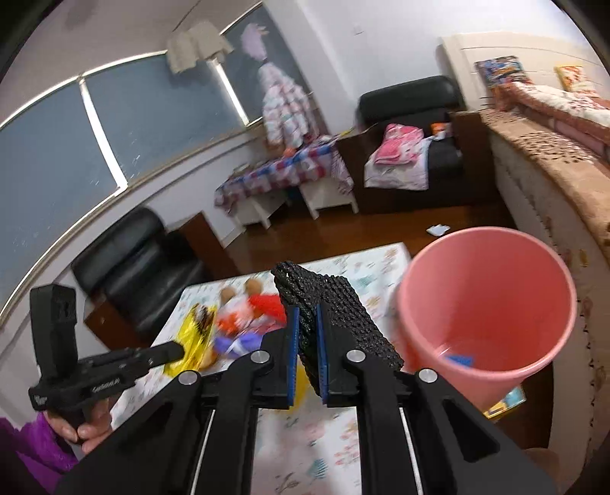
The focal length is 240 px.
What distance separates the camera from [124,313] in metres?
1.017

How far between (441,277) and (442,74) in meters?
1.879

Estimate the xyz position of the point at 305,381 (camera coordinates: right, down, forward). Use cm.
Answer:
(-0.1, 14.8, 23.8)

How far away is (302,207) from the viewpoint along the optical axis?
7.229ft

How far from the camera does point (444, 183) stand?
111.5cm

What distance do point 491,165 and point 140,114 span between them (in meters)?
2.561

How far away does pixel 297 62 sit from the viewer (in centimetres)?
155.4

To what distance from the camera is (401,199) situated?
1.331m

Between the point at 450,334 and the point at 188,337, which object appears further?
the point at 450,334

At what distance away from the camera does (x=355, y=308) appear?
0.135 m

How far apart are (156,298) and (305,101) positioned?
1.747 metres

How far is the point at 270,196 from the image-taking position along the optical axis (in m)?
2.170

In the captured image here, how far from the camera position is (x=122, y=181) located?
1333 millimetres

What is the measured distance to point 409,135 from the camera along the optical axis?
1219mm

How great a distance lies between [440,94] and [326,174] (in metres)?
1.065

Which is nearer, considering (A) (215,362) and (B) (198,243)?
(A) (215,362)

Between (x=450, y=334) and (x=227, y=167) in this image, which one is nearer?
(x=450, y=334)

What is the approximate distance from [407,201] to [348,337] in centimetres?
140.2

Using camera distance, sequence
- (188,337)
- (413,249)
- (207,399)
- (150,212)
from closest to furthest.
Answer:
(207,399) → (188,337) → (413,249) → (150,212)

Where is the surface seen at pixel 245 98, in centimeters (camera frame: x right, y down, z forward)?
(-67.9, -170.4, 216.6)

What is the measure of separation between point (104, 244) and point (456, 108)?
260.9cm

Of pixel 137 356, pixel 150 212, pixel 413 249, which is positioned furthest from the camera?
pixel 150 212

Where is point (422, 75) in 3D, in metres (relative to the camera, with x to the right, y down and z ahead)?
(0.910, -1.375, 1.278)
